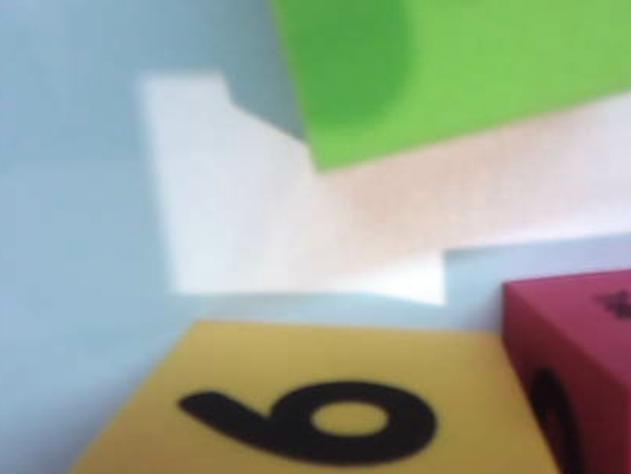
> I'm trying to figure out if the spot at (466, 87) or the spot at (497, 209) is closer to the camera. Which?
spot at (466, 87)
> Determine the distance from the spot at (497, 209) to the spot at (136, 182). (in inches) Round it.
2
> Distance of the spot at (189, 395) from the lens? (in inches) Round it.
4
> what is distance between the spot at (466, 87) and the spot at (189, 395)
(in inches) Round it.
2
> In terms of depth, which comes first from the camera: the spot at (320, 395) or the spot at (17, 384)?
spot at (320, 395)
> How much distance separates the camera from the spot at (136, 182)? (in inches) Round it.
5
